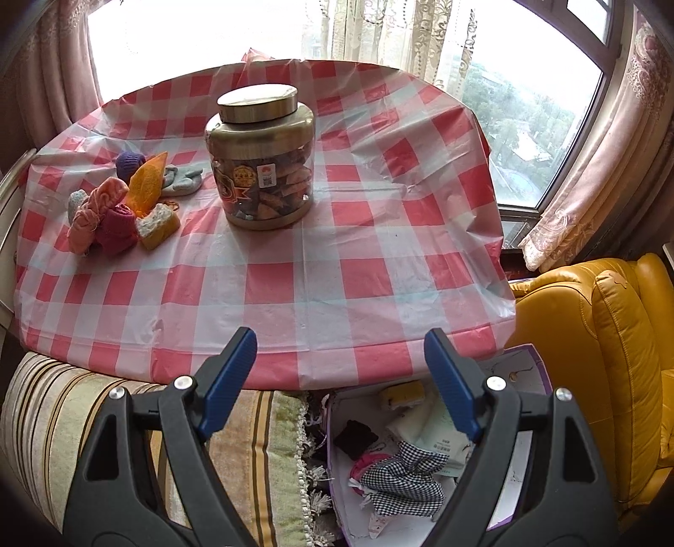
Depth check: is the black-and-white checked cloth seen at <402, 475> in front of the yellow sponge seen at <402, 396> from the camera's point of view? Yes
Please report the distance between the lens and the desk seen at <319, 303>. 27.8 cm
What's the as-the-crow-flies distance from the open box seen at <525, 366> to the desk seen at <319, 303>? 32.9 cm
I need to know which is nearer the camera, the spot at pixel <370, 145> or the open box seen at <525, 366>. The open box seen at <525, 366>
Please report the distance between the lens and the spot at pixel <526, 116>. 80.3 cm
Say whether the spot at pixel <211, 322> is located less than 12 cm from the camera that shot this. No
